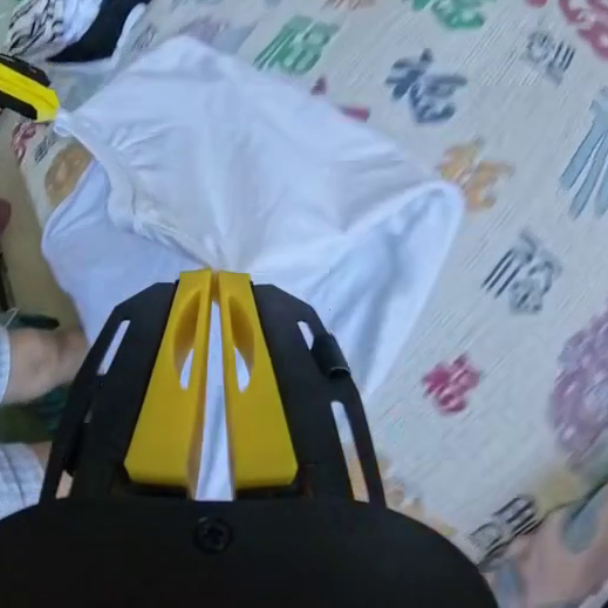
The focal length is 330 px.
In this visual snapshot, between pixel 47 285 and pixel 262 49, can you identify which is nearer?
pixel 262 49

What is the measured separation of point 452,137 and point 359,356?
0.651 feet

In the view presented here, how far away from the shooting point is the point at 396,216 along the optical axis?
26.3 centimetres

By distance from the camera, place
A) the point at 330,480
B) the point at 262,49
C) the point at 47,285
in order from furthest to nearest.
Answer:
the point at 47,285 → the point at 262,49 → the point at 330,480

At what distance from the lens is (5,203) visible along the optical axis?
118.9 cm

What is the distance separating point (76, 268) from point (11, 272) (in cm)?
130.8

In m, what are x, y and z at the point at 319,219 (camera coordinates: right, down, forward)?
(0.014, -0.067, 0.264)

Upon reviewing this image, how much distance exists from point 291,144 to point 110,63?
425mm

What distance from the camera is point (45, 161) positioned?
1.446ft

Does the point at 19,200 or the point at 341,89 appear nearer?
the point at 341,89

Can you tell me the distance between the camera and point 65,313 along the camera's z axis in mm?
1002

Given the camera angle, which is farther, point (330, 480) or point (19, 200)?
point (19, 200)

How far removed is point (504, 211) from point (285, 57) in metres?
0.270

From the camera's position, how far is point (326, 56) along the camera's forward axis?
29.0 centimetres

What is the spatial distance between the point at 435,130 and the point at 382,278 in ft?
0.447

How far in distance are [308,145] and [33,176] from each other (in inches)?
21.13

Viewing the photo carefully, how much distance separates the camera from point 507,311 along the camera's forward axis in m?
0.237

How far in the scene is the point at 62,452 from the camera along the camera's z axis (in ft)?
0.173

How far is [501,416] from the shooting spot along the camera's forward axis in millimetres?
233

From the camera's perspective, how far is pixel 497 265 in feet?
0.790

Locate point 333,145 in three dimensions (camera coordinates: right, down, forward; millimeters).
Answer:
(32, -141, 282)

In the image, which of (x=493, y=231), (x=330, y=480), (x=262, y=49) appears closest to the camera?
(x=330, y=480)

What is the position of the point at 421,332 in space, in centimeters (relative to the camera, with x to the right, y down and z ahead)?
(9.3, 2.2, 25.8)
